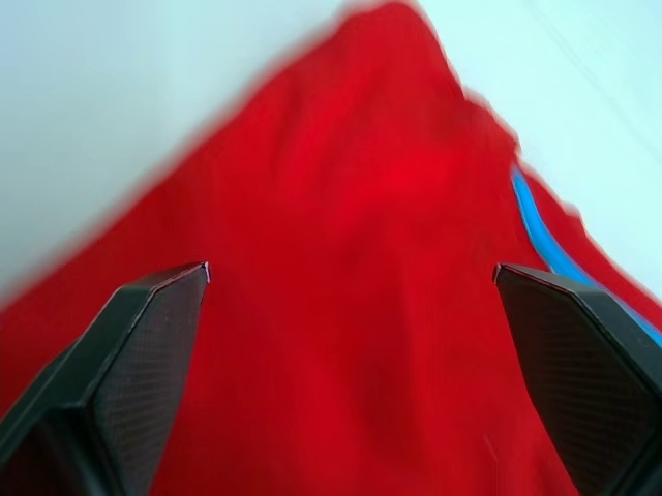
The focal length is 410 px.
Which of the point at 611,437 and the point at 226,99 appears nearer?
the point at 611,437

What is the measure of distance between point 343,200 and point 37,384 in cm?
10.3

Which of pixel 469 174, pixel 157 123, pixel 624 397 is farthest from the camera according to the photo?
pixel 469 174

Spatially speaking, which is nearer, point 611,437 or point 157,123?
point 611,437

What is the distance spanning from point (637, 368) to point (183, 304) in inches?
3.13

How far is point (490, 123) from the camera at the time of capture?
20.1 cm

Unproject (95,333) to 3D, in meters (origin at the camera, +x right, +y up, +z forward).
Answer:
(-0.036, -0.013, 0.061)

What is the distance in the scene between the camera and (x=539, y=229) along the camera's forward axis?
0.19 metres

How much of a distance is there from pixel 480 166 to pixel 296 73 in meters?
0.09

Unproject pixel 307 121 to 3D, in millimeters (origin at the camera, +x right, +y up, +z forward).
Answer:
(-9, 47, 154)

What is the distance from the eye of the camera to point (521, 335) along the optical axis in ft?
0.29

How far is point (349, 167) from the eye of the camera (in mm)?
152

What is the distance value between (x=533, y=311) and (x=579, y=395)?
19mm

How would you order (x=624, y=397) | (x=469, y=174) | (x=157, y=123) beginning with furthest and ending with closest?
(x=469, y=174) > (x=157, y=123) > (x=624, y=397)

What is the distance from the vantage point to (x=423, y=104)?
7.31 inches

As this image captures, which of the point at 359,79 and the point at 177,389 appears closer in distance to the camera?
the point at 177,389

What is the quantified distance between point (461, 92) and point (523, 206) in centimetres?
6.5

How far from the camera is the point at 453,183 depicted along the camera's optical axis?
0.576 feet

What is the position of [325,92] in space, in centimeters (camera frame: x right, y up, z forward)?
(-0.2, 6.2, 16.3)

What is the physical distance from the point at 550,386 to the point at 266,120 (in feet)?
0.40

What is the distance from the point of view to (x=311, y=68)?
6.57 inches

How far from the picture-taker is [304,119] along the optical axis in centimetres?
15.3

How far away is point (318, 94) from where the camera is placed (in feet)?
0.53
